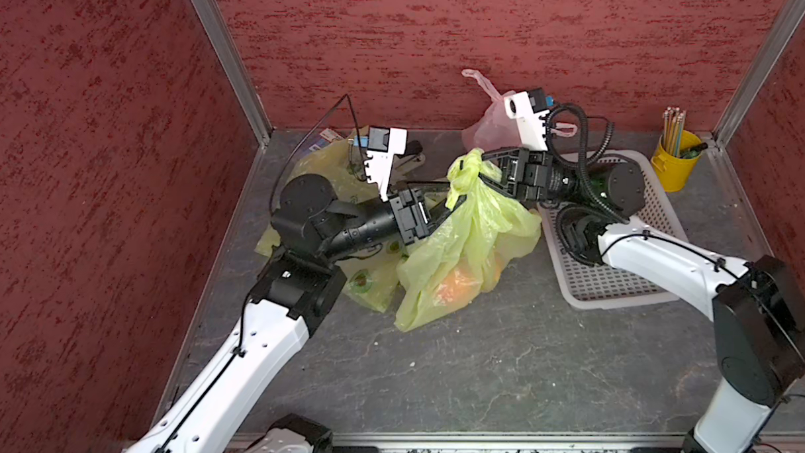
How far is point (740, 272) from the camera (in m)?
0.505
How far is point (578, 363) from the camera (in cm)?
87.2
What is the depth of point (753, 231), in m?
1.103
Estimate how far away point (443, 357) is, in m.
0.874
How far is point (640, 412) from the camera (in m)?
0.820
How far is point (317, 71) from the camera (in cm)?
111.9
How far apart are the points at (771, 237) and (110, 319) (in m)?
1.289
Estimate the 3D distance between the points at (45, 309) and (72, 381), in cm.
12.2
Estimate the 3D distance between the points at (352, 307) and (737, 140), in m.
1.008
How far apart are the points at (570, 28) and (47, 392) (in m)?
1.051
